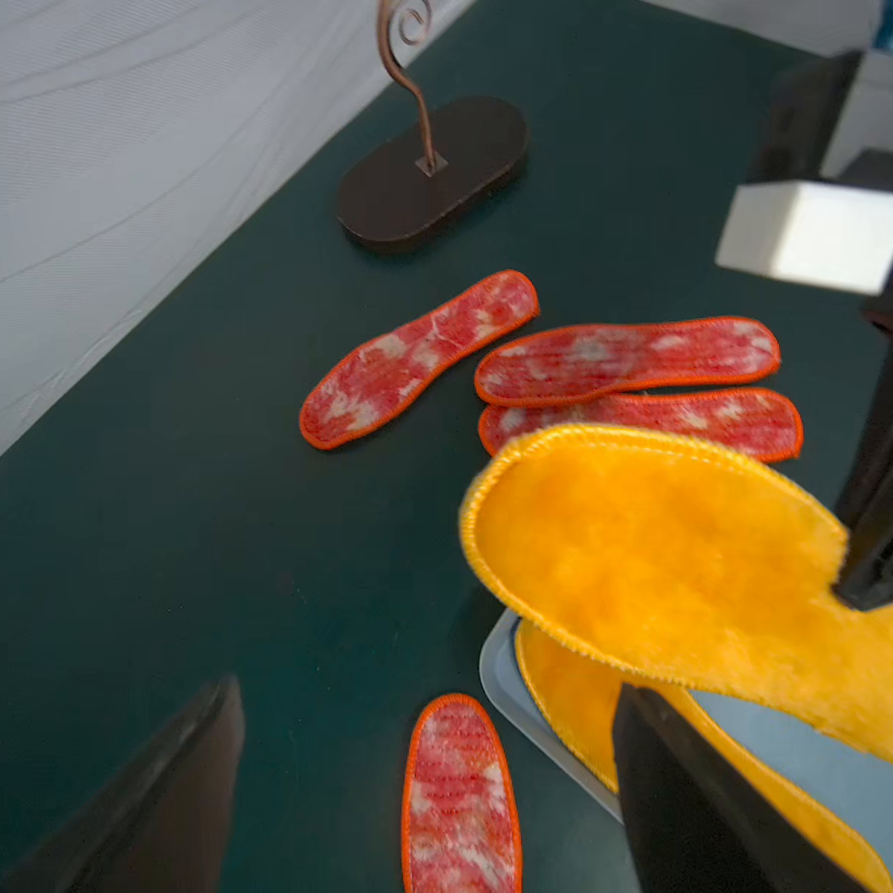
Facing the camera, which way do I nudge the red insole located at <389, 370> so it gets nearer the red-and-white insole located at <746, 420>, my left or right?
=> left
Scanning the photo from the right edge inward, does the red insole located at <389, 370> show up earlier than the crosswise yellow insole located at <667, 556>?
=> no
Looking at this photo's reflection in a mirror, which side of the picture is the crosswise yellow insole located at <667, 556> on, right or left?
=> left
After mirroring the image top-to-bottom, which would appear higher, the crosswise yellow insole located at <667, 556> or the red insole located at <389, 370>?
=> the crosswise yellow insole
If the photo is rotated 90 degrees clockwise, which ends up farther right: the red-and-white insole located at <746, 420> or the crosswise yellow insole located at <667, 556>?
=> the red-and-white insole
Moving the red-and-white insole located at <746, 420> away from the photo's centre by pushing: which side is the pusher on, left or right?
=> left
